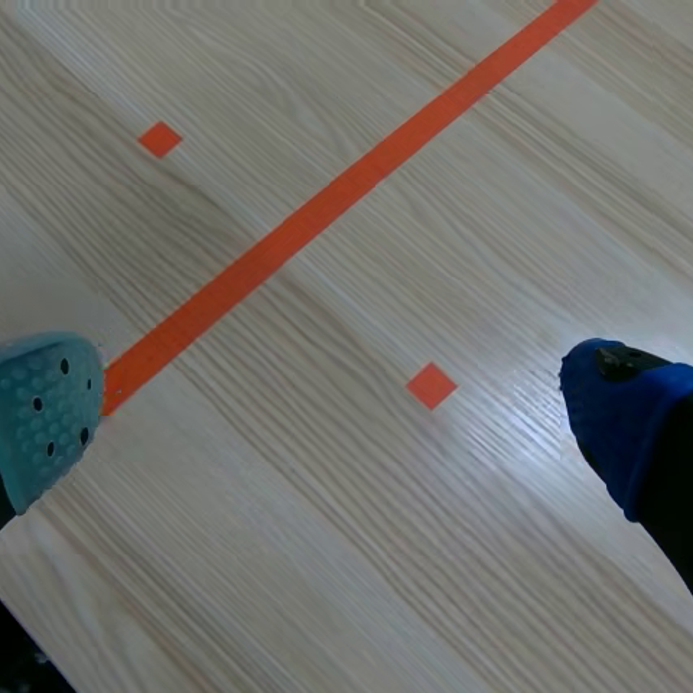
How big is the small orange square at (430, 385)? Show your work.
Actual size ~ 1.9 cm
Opposite edges: (418, 374), (444, 399)
Apparent size = sqrt((444 - 418)**2 + (399 - 374)**2) = 36 px
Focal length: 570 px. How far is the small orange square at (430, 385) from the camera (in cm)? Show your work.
Depth = focal length * actual size / apparent size = 570 * 1.9 / 36 = 30.1 cm
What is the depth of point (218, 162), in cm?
33.4
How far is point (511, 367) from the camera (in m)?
0.308
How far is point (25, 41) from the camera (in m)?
0.353
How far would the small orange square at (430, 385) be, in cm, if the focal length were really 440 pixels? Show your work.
Depth = focal length * actual size / apparent size = 440 * 1.9 / 36 = 23.2 cm
